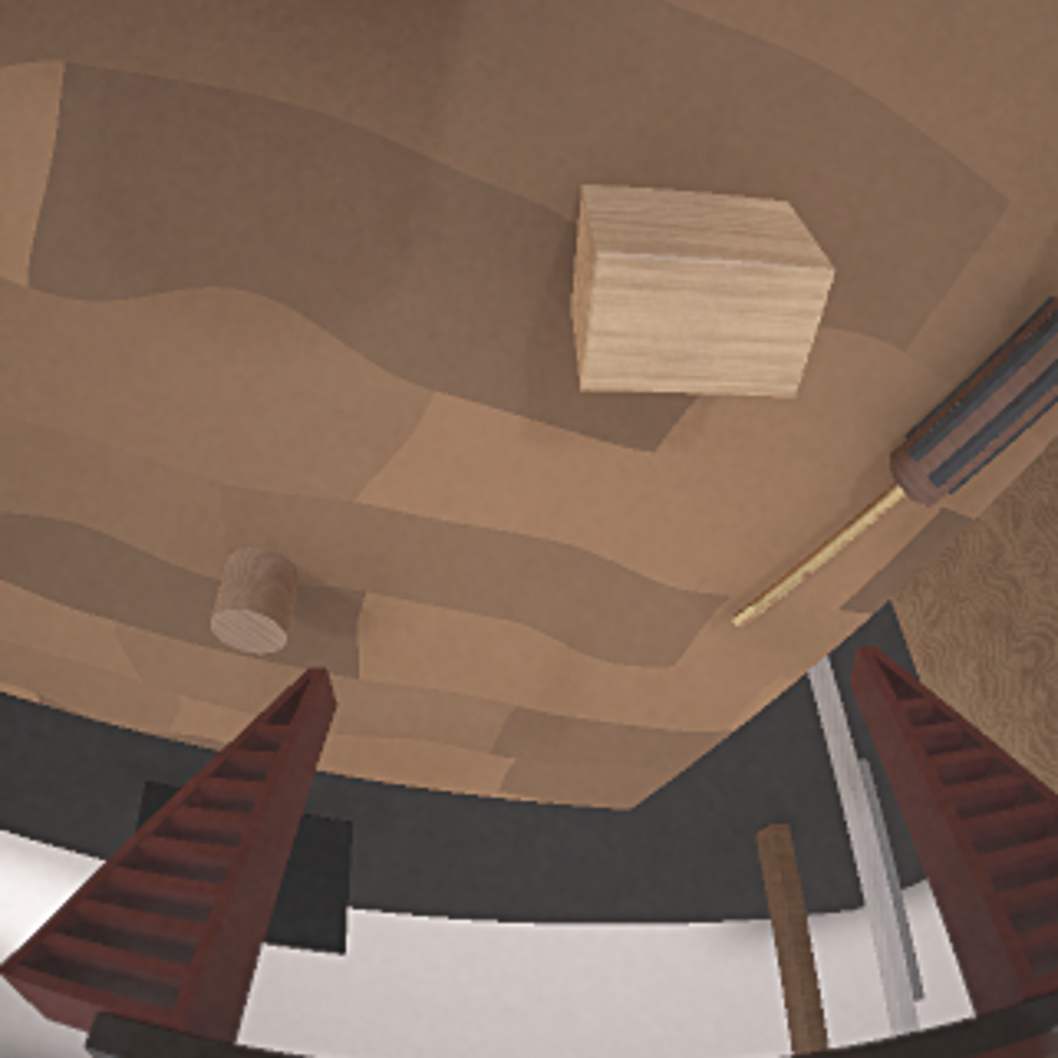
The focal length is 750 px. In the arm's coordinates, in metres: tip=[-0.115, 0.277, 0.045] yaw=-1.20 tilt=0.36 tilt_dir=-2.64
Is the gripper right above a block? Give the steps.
Block: pixel (693, 291)
Going straight down, the gripper lands at: (561, 337)
Gap right in the picture ≈ 0.026 m
Gap up in the picture ≈ 0.033 m
Picture right, in the arm's axes = (cos(yaw), sin(yaw)) = (cos(-1.20), sin(-1.20)) = (0.362, -0.932)
Picture up, in the arm's axes = (-sin(yaw), cos(yaw)) = (0.932, 0.362)
Move = gap right · picture right + gap up · picture up = 0.026 · (0.362, -0.932) + 0.033 · (0.932, 0.362) = (0.040, -0.012) m
Goal = tip + move = (-0.115, 0.277) + (0.040, -0.012) = (-0.075, 0.265) m
Distance to move = √(0.040² + (-0.012)²) = 0.042 m
Lined up (within 0.02 m)? 0.042 ≥ 0.02, so no
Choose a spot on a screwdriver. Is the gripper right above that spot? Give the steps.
Screwdriver: pixel (973, 423)
Going straight down, the gripper lands at: (561, 337)
Gap right in the picture ≈ 0.117 m
Gap up in the picture ≈ -0.022 m
Picture right, in the arm's axes = (cos(yaw), sin(yaw)) = (cos(-1.20), sin(-1.20)) = (0.362, -0.932)
Picture up, in the arm's axes = (-sin(yaw), cos(yaw)) = (0.932, 0.362)
Move = gap right · picture right + gap up · picture up = 0.117 · (0.362, -0.932) + (-0.022) · (0.932, 0.362) = (0.022, -0.117) m
Goal = tip + move = (-0.115, 0.277) + (0.022, -0.117) = (-0.093, 0.160) m
Distance to move = √(0.022² + (-0.117)²) = 0.119 m
Lined up (within 0.02 m)? 0.119 ≥ 0.02, so no
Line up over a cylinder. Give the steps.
Cylinder: pixel (255, 601)
Going straight down, the gripper lands at: (561, 337)
Gap right in the picture ≈ -0.105 m
Gap up in the picture ≈ -0.075 m
Picture right, in the arm's axes = (cos(yaw), sin(yaw)) = (cos(-1.20), sin(-1.20)) = (0.362, -0.932)
Picture up, in the arm's axes = (-sin(yaw), cos(yaw)) = (0.932, 0.362)
Move = gap right · picture right + gap up · picture up = -0.105 · (0.362, -0.932) + (-0.075) · (0.932, 0.362) = (-0.108, 0.071) m
Goal = tip + move = (-0.115, 0.277) + (-0.108, 0.071) = (-0.223, 0.348) m
Distance to move = √((-0.108)² + 0.071²) = 0.129 m
Already lined up (within 0.02 m)? 0.129 ≥ 0.02, so no
